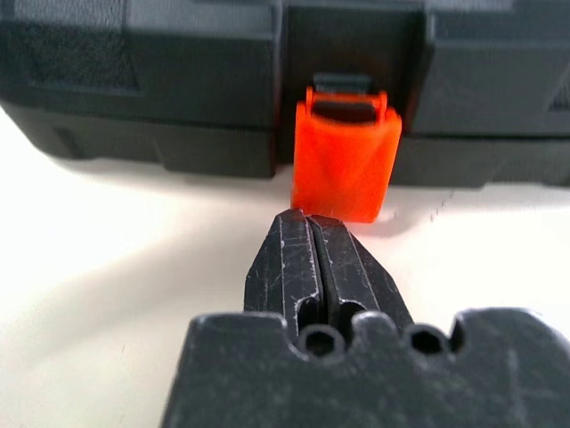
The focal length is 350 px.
Along the viewing direction, how far away is the point at [408, 97], in cm? Digits only. 9.1
Along the viewing direction, how far away is the point at [433, 312], in cm? Digits only. 10.0
Along the viewing direction, how far away is the orange latch at pixel [346, 165], in cm? Digits only. 9.6
Along the viewing direction, how far away is the point at [521, 48], in cm? Digits only. 8.0
